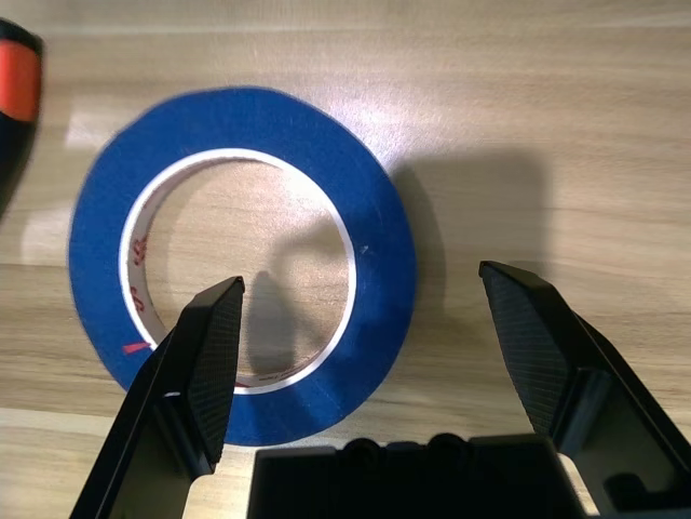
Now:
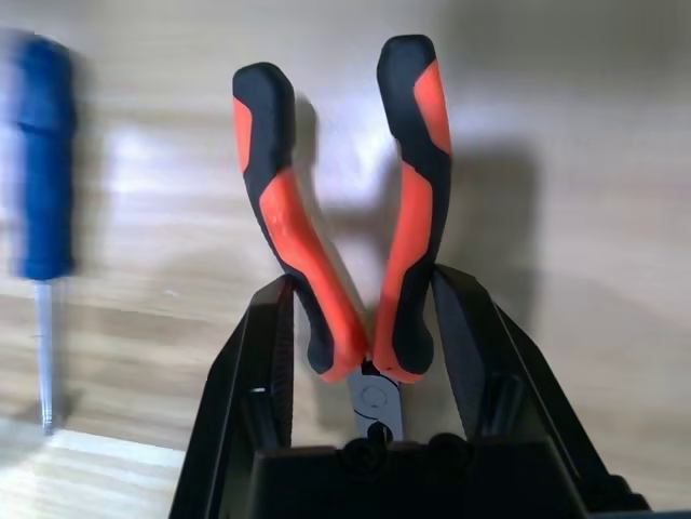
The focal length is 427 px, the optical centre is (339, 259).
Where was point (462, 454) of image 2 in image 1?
on the gripper
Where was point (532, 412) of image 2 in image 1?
on the gripper
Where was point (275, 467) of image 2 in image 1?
on the gripper
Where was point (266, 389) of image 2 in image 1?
on the gripper
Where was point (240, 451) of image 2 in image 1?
on the gripper
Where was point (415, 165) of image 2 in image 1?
moved
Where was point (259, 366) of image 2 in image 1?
on the gripper
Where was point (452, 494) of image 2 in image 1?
on the gripper
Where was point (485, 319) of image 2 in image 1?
on the gripper
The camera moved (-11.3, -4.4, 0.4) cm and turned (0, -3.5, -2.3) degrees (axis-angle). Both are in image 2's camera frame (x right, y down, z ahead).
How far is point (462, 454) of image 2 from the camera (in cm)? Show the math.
In image 1: it moves with the camera, so can't triangulate
Depth: about 6.3 cm
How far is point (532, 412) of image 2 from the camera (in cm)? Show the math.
In image 1: it moves with the camera, so can't triangulate
Depth: about 8.0 cm
